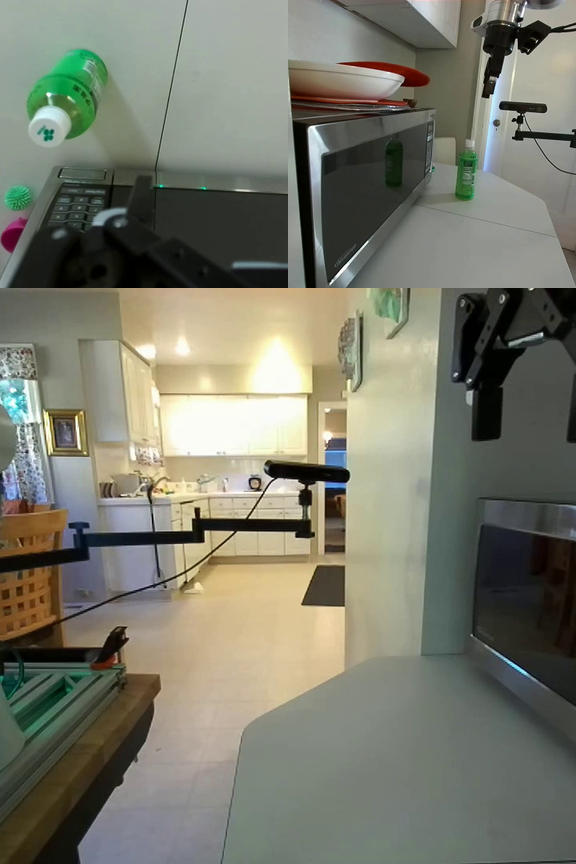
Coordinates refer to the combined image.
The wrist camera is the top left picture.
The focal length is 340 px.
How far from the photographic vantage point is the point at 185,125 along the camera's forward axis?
0.52m

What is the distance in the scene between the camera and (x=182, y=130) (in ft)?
1.71

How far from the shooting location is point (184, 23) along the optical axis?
0.45 m

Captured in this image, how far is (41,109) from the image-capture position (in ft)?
1.00

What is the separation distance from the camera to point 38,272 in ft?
0.31

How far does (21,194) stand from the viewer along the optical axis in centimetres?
54.9

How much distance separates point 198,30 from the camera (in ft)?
1.50

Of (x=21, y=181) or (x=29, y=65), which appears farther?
(x=21, y=181)

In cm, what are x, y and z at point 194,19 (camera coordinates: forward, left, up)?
(45.2, -6.8, 16.5)

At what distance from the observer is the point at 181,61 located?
47.6cm

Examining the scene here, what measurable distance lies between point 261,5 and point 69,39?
0.842ft

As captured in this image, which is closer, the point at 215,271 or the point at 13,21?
the point at 215,271

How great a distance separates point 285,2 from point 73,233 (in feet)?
1.47

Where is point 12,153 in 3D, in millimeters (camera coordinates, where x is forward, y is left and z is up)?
(540, 196, -15)

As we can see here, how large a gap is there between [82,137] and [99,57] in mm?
125

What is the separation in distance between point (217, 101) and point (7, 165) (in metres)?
0.33

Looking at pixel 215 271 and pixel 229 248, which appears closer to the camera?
pixel 215 271
